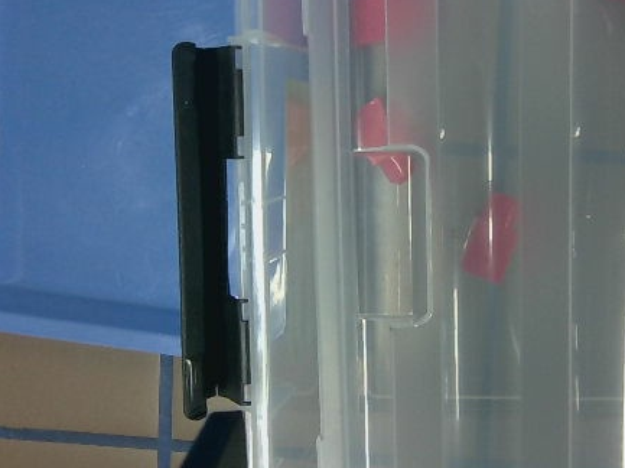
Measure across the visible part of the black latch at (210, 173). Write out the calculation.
Physical size ~ 16.6 cm
Edges: (206, 50), (218, 395)
Apparent size = sqrt((218 - 206)**2 + (395 - 50)**2) = 345 px
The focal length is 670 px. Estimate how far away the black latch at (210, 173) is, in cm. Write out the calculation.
Depth = focal length * physical size / apparent size = 670 * 16.6 / 345 = 32.2 cm
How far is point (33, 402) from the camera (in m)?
0.508
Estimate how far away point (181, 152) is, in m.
0.310
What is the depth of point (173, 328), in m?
0.483
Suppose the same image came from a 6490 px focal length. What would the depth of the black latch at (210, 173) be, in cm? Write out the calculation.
Depth = focal length * physical size / apparent size = 6490 * 16.6 / 345 = 312.3 cm
